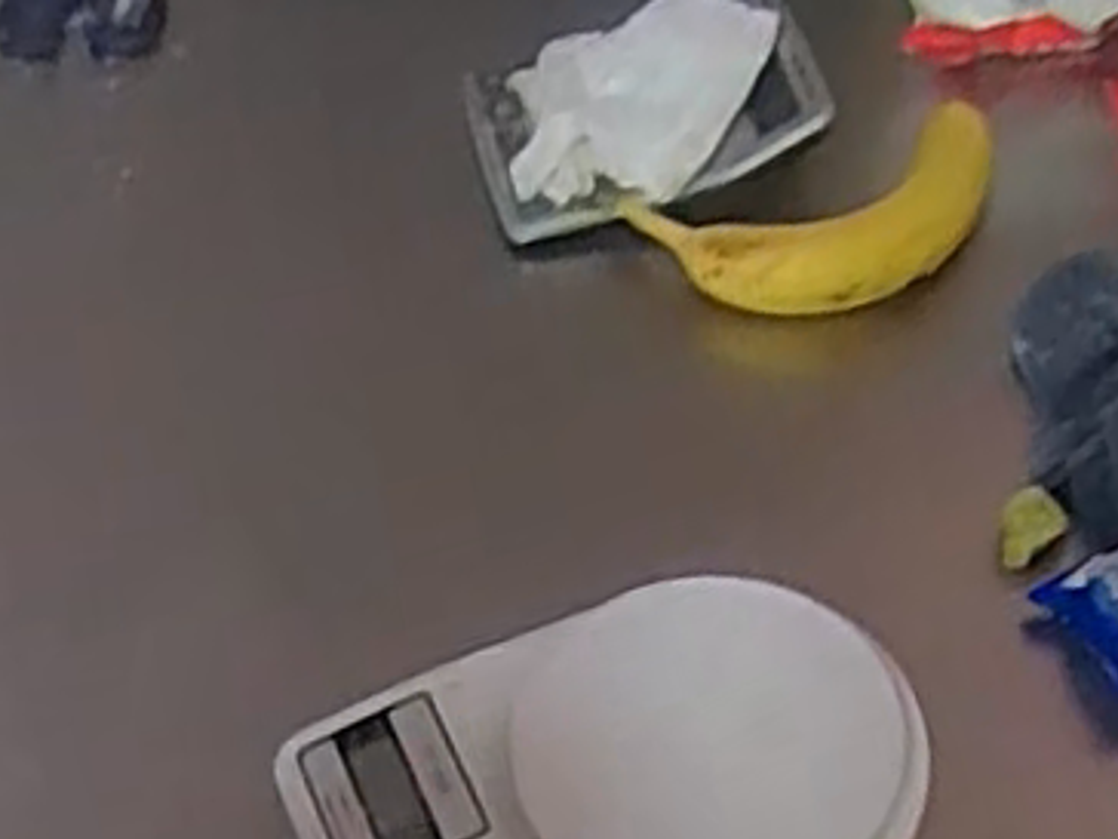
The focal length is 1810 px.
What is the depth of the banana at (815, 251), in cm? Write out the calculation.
Endpoints: (621, 218), (982, 111)
Actual size ≈ 17.4 cm
Size in the image = sqrt((982 - 621)^2 + (218 - 111)^2) = 377 px
Distance = focal length * actual size / size in the image = 1810 * 17.4 / 377 = 83.5 cm
